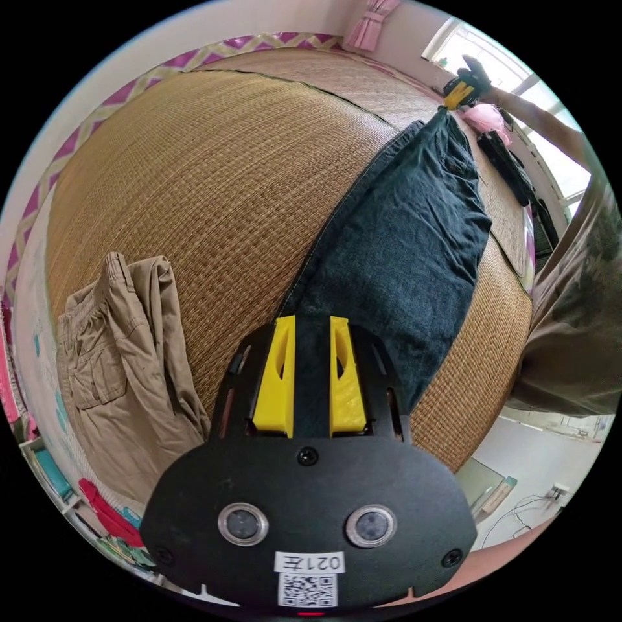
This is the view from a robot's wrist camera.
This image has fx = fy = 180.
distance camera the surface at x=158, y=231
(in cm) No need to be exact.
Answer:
25 cm.
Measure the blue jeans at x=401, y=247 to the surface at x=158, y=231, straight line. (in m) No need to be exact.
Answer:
0.46 m.
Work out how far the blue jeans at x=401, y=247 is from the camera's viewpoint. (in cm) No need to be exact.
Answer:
30 cm.
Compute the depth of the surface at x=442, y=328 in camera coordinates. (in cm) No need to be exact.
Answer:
30 cm.
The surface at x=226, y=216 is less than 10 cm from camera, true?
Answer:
No.
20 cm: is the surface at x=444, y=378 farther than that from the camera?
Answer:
Yes.
